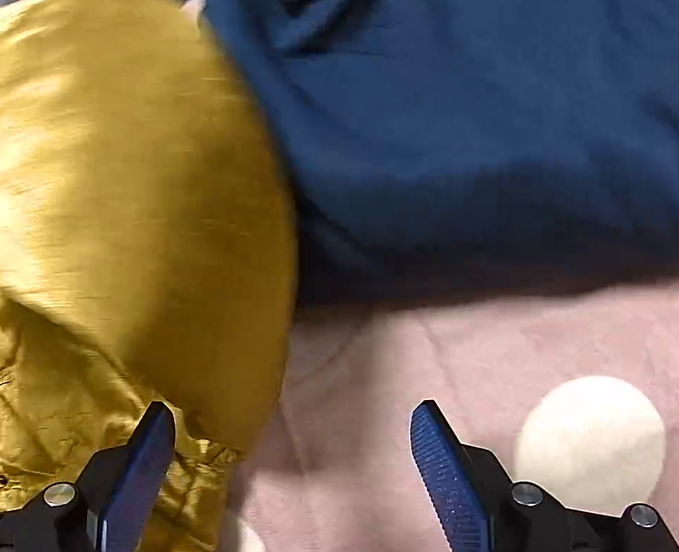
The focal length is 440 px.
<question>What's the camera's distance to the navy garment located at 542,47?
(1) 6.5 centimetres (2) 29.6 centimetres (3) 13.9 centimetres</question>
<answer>3</answer>
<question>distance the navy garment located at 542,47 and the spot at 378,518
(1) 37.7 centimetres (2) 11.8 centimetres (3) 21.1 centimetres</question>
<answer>3</answer>
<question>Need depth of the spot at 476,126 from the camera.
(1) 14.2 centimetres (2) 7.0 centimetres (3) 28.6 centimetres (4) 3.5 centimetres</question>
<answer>1</answer>
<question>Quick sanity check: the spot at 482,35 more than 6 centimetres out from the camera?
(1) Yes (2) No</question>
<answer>1</answer>
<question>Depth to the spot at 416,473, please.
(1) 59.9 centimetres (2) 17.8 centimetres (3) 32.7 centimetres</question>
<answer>2</answer>
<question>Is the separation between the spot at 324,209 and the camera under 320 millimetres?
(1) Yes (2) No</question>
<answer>1</answer>
